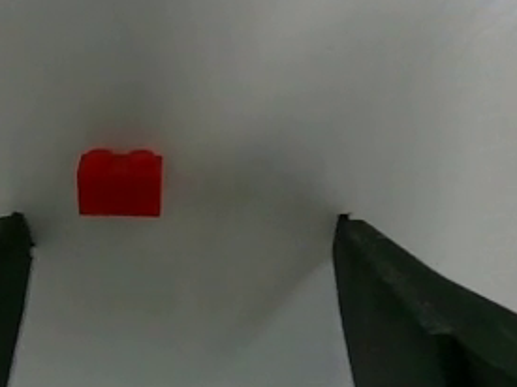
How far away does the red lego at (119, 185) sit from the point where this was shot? 14.0 centimeters
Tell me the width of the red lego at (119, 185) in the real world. 1.6 centimeters
